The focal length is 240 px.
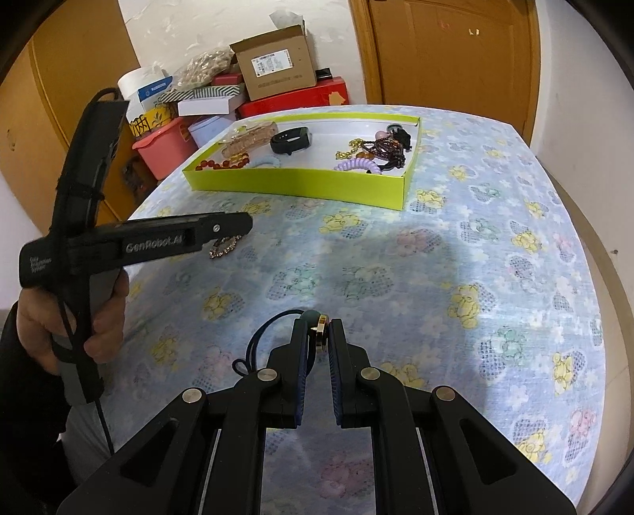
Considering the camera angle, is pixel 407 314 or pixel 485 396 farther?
pixel 407 314

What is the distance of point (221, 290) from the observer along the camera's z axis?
176 millimetres

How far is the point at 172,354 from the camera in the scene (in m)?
0.148

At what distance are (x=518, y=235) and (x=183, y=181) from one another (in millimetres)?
433

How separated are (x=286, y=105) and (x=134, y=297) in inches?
31.82

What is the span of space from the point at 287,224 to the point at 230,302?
8.1 centimetres

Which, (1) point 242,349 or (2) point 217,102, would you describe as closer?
(1) point 242,349

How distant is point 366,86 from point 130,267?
3.318 feet

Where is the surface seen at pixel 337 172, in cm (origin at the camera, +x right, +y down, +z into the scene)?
(1.7, -7.5, 18.4)

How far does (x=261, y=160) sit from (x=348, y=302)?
0.232 m

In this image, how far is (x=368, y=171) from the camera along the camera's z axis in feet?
0.732

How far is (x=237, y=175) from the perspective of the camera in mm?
238

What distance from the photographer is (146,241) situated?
103mm

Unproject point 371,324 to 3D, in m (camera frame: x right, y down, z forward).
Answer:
(0.032, 0.035, 0.138)

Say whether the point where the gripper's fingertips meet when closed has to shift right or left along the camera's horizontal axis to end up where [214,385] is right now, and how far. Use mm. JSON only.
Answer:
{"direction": "left", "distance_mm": 65}

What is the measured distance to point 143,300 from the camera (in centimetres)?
18.9

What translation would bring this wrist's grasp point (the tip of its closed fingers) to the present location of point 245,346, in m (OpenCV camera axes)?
(-0.046, 0.015, 0.015)

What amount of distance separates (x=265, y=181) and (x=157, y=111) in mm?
827

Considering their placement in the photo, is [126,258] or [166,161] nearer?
[126,258]

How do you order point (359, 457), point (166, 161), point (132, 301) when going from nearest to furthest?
point (359, 457) → point (132, 301) → point (166, 161)

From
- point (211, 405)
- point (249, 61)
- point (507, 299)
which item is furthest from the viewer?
point (249, 61)

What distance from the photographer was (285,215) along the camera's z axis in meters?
0.214

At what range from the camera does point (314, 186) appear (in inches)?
8.26

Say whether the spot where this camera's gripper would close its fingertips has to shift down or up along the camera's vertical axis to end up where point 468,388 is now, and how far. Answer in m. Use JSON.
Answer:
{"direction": "down", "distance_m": 0.030}

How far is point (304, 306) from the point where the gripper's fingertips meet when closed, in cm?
2.9

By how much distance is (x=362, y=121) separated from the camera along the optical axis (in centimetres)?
27.5

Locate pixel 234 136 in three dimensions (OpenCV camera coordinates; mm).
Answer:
(-114, -182, 295)
